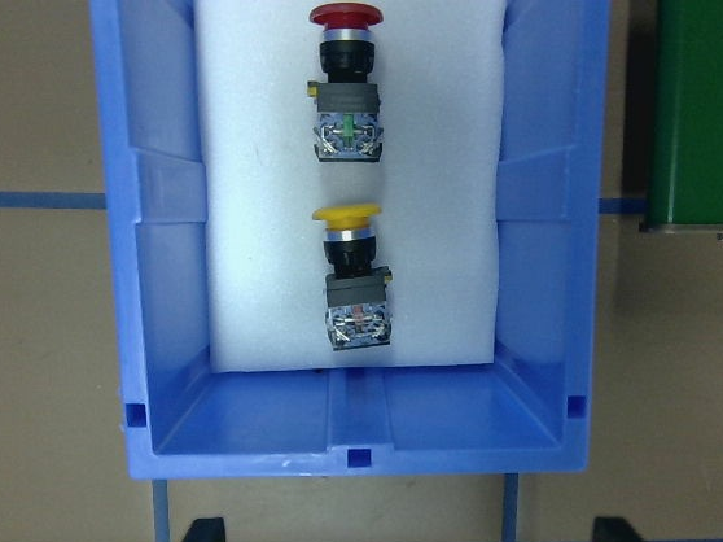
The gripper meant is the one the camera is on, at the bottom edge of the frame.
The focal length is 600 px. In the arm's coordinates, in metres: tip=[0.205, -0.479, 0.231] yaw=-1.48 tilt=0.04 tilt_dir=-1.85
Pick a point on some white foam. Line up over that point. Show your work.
White foam: at (437, 74)
Where the gripper would land: (376, 363)
Gap right in the image ≈ 0.037 m
Gap up in the image ≈ 0.167 m
Image right, in the arm's axes = (cos(yaw), sin(yaw)) = (cos(-1.48), sin(-1.48)) = (0.091, -0.996)
Image up, in the arm's axes = (-sin(yaw), cos(yaw)) = (0.996, 0.091)
Move = gap right × image right + gap up × image up = 0.037 × (0.091, -0.996) + 0.167 × (0.996, 0.091) = (0.170, -0.022) m
Goal = tip + move = (0.205, -0.479) + (0.170, -0.022) = (0.375, -0.501) m
Length of the move = √(0.170² + (-0.022)²) = 0.171 m
Lined up before moving (within 0.02 m)? 0.171 ≥ 0.02, so no
